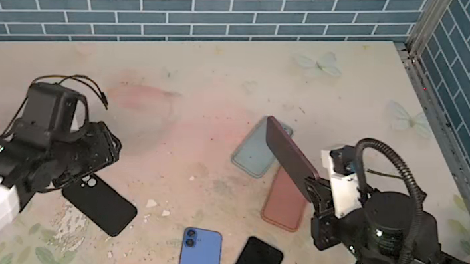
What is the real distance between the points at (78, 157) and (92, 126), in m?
0.053
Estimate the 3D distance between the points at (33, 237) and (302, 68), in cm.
72.8
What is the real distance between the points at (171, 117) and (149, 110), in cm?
5.0
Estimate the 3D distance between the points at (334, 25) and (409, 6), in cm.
17.6
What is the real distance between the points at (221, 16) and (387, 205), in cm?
73.0
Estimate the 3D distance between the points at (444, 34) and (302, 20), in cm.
32.7
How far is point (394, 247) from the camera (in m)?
0.539
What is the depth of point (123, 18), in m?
1.209
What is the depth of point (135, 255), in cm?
89.8
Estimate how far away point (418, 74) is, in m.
1.246
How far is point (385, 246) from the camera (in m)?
0.545
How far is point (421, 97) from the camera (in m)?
1.180
